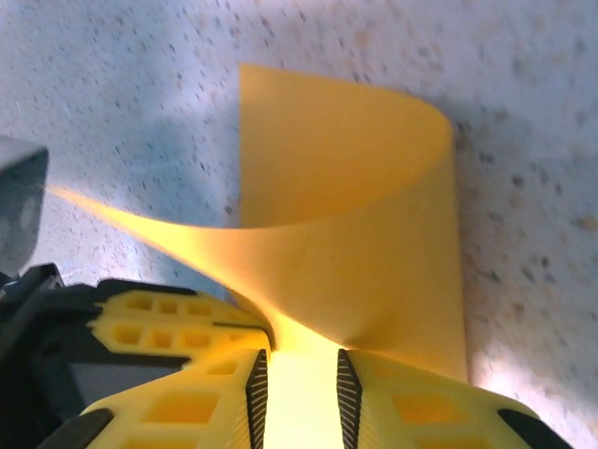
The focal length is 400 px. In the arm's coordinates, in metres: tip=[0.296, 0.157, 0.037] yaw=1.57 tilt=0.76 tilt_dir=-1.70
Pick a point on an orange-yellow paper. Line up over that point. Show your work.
Orange-yellow paper: at (342, 249)
Where the gripper would land: (361, 322)
Offset right in the picture ≈ -0.007 m
Offset up in the picture ≈ 0.019 m
Picture right, in the arm's axes = (cos(yaw), sin(yaw)) = (cos(1.57), sin(1.57)) = (0.001, 1.000)
Picture up, in the arm's axes = (-sin(yaw), cos(yaw)) = (-1.000, 0.001)
Move = offset right · picture right + offset up · picture up = -0.007 · (0.001, 1.000) + 0.019 · (-1.000, 0.001) = (-0.019, -0.007) m
New position = tip + move = (0.296, 0.157) + (-0.019, -0.007) = (0.277, 0.150) m
Length of the move = √((-0.019)² + (-0.007)²) = 0.02025 m
Lined up before the move (within 0.02 m)? 0.02025 ≥ 0.02, so no
